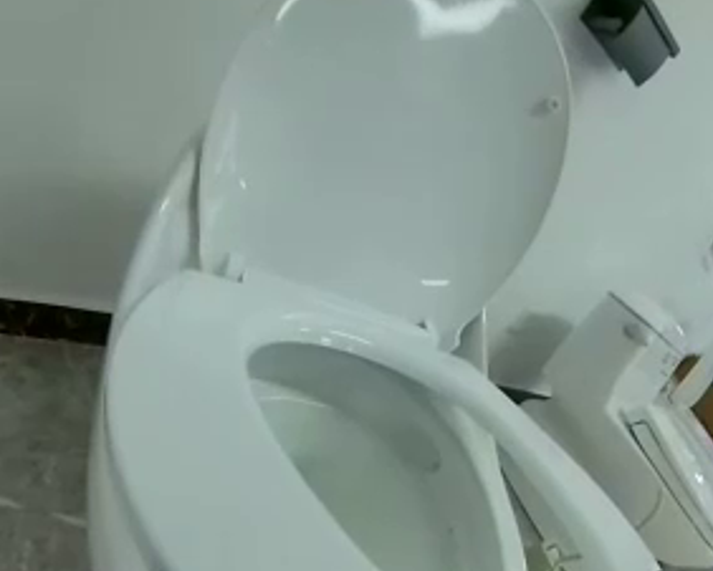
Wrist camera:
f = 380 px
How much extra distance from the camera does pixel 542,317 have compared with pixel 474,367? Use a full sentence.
Subtracting the depth of pixel 474,367 from that of pixel 542,317 gives 75.4 centimeters.
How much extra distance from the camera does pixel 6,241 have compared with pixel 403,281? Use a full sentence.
Subtracting the depth of pixel 403,281 from that of pixel 6,241 gives 10.5 centimeters.
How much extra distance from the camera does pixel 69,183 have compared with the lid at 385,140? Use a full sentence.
Subtracting the depth of the lid at 385,140 from that of pixel 69,183 gives 16.9 centimeters.
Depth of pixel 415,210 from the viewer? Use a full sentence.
The z-distance from the camera to pixel 415,210 is 42.1 centimeters.
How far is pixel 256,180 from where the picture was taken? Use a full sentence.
Pixel 256,180 appears at a camera distance of 35.7 centimeters.
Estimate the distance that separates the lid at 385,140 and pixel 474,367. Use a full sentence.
From the lid at 385,140 to pixel 474,367 it is 25.6 centimeters.
